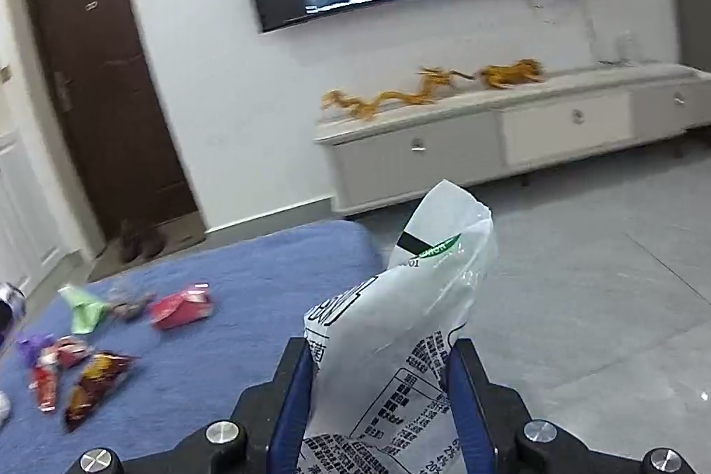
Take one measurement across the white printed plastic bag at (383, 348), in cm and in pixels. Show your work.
True size: about 3.9 cm
Edge pixels: (305, 334), (444, 360)
Size in pixels = sqrt((444 - 305)^2 + (360 - 334)^2) = 141 px
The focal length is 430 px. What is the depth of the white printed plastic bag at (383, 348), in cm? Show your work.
Distance from the camera = focal length * true size / size in pixels = 430 * 3.9 / 141 = 11.9 cm
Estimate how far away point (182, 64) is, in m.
1.497
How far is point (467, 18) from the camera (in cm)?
153.5
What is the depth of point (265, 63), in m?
1.536
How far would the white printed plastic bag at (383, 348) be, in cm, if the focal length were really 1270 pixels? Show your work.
Distance from the camera = focal length * true size / size in pixels = 1270 * 3.9 / 141 = 35.1 cm
